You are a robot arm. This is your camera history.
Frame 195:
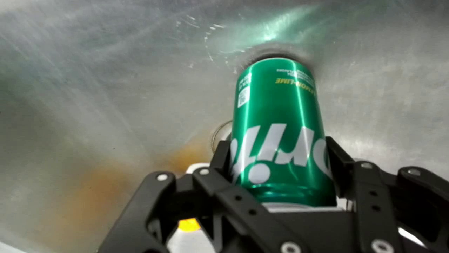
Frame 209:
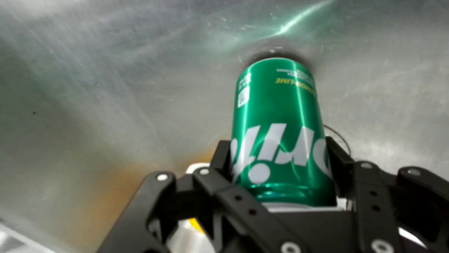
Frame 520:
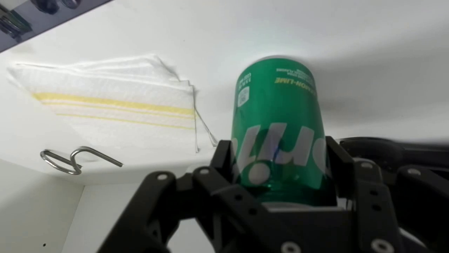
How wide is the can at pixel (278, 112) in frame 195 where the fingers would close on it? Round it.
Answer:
About 2 inches.
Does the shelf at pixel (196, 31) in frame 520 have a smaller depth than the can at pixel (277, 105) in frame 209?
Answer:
No.
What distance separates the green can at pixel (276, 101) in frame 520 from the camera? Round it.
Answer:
About 6 inches.
